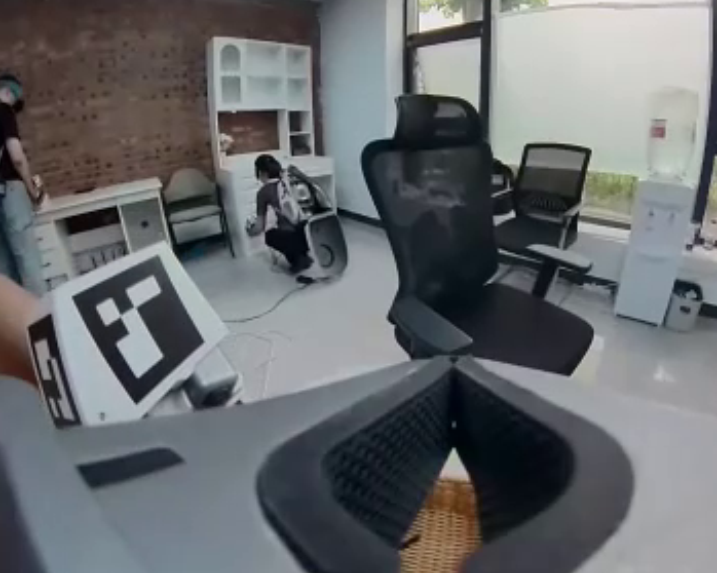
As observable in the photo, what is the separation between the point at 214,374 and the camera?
169 millimetres

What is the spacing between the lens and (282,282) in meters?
2.474

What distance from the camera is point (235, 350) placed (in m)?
1.826

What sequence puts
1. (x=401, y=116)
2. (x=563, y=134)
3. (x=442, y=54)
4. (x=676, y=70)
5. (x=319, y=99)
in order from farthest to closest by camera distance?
(x=319, y=99) > (x=442, y=54) > (x=563, y=134) > (x=676, y=70) > (x=401, y=116)

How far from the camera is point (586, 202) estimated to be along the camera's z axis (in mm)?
1883

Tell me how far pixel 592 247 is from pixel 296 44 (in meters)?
3.647

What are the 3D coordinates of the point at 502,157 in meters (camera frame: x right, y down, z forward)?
(1.193, -1.081, 2.259)

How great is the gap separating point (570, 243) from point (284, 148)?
2.975m

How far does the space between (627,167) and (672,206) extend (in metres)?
0.761

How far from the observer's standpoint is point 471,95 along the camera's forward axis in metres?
2.246

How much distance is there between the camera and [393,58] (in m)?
2.500

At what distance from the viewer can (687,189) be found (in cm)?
91.0

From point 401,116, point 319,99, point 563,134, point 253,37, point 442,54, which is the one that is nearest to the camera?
point 401,116

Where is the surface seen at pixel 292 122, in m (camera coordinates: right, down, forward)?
(-0.815, -1.766, 3.216)

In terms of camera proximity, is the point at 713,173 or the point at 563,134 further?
the point at 563,134

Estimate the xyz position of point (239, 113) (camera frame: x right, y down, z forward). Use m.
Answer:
(-1.320, -1.677, 2.928)

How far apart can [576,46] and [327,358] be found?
266.5cm

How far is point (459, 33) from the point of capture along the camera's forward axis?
201.9cm

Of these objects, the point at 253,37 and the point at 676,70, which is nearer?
the point at 676,70

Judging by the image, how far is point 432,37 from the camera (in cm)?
223.8

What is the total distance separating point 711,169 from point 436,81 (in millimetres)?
2472

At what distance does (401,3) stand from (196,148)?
2.515 m
